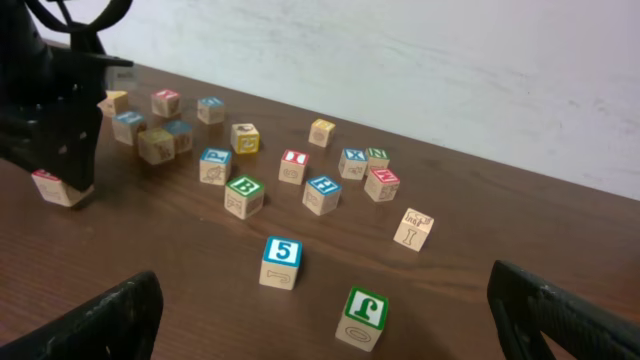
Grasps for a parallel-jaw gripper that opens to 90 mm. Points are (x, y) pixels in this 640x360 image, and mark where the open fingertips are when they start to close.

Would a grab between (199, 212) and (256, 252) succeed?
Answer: No

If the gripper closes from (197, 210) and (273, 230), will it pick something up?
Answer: No

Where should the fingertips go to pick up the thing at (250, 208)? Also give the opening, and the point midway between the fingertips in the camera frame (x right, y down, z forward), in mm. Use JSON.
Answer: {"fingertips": [[218, 187], [268, 222]], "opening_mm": 77, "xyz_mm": [-80, 27, 348]}

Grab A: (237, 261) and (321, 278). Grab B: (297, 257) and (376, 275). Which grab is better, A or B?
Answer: A

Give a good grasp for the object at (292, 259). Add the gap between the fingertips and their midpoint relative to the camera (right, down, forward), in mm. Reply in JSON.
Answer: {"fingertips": [[250, 263], [308, 275]], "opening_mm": 52, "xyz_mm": [-32, 80, 286]}

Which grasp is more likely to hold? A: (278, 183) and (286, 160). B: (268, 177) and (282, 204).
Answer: A

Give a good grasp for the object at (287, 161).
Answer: [[273, 169], [312, 178]]

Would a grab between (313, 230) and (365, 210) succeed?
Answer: No

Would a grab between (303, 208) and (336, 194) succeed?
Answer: Yes

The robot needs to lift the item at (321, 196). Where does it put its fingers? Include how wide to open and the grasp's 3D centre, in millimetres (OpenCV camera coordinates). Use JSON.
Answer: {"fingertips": [[294, 210], [344, 192]], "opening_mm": 76, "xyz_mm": [5, 26, 378]}

